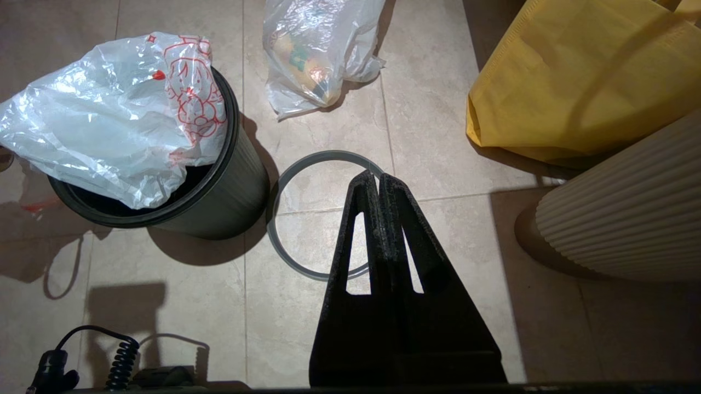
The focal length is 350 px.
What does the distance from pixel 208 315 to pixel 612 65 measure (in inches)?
28.60

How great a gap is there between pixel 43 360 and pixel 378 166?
0.57 m

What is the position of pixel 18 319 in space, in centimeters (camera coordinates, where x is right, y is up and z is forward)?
(-62.0, -22.5, 65.1)

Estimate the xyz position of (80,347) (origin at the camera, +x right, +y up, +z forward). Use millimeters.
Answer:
(-493, -271, 632)

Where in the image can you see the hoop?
(272, 219)

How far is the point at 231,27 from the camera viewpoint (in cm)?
78.7

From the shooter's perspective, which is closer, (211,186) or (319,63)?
(211,186)

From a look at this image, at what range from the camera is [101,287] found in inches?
26.05

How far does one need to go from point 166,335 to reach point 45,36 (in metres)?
0.73

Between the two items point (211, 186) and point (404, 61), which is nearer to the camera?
point (211, 186)

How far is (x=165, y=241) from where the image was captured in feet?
2.24

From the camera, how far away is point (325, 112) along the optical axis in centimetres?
73.7

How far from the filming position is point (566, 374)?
586mm

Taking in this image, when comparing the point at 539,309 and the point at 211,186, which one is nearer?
the point at 211,186

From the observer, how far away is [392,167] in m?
0.70

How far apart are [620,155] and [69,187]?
27.10 inches

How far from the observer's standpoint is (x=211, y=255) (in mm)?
670

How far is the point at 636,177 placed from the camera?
37.6 centimetres
